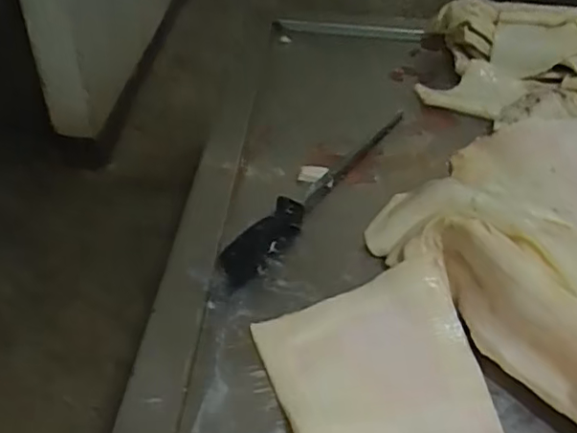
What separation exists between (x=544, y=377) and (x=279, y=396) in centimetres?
22.9

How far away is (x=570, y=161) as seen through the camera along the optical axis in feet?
2.37

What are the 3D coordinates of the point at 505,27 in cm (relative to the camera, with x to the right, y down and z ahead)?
(33.4, -29.1, 91.2)

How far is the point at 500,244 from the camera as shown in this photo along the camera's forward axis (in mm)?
524

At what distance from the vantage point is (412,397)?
0.51 metres

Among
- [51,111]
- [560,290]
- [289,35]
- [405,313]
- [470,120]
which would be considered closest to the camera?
[560,290]

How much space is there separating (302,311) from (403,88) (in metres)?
0.52

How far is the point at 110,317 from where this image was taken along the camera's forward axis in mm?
1527

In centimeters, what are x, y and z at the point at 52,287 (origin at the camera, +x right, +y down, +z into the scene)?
(-61.0, 18.3, 158.2)

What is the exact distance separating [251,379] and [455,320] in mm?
201

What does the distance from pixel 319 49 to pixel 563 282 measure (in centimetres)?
63.7

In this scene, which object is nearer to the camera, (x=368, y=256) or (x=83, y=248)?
(x=368, y=256)

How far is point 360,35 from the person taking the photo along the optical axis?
3.373 feet

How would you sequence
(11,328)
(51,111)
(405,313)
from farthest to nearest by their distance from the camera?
(51,111) → (11,328) → (405,313)

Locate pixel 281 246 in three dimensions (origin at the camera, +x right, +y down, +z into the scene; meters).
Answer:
(-0.007, 0.033, 0.683)

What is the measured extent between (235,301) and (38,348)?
1.04 meters

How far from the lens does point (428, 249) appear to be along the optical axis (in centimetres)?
60.6

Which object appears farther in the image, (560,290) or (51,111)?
(51,111)

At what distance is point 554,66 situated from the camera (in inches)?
34.62

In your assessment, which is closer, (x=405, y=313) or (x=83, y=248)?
(x=405, y=313)

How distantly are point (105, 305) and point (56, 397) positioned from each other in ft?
0.84

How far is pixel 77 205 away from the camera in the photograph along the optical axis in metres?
1.71

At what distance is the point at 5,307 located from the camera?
154.9cm
